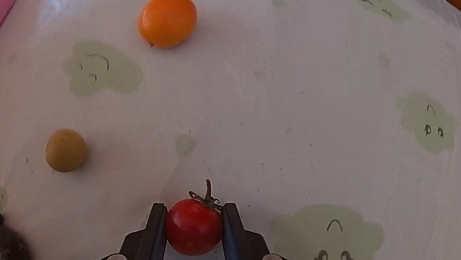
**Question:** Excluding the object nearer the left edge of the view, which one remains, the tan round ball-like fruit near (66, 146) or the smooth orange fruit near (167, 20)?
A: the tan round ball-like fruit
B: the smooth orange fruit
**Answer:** B

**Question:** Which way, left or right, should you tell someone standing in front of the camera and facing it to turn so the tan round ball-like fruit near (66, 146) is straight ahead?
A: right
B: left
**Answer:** A

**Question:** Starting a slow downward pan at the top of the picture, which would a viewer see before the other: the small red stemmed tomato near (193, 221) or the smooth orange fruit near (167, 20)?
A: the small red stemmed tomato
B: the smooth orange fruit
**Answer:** B

